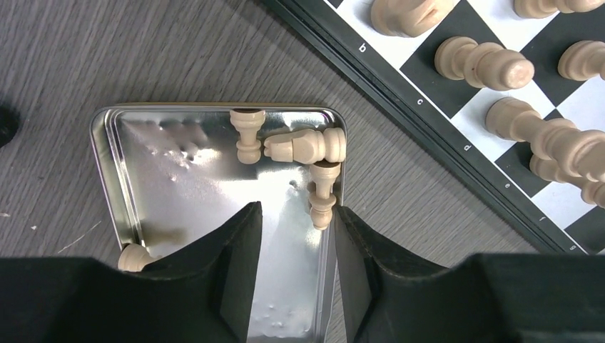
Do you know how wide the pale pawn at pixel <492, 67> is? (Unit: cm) Maybe 1.6 cm.
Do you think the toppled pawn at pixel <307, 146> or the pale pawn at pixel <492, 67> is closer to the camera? Looks like the pale pawn.
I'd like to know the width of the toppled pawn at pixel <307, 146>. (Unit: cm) It's about 1.6 cm across.
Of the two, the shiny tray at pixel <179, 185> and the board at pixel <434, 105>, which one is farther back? The shiny tray is deeper.
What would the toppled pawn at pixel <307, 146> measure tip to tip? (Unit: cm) Estimated 3.9 cm.
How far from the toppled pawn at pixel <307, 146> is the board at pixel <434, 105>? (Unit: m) My estimate is 0.060 m.
